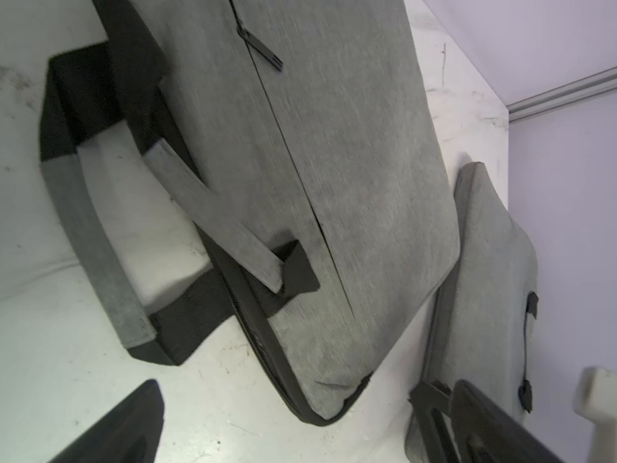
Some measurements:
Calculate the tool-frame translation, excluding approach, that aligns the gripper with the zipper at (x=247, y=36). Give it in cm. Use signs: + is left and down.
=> [4, -11]
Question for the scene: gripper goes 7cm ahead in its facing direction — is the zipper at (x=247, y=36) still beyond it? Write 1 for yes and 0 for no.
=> 1
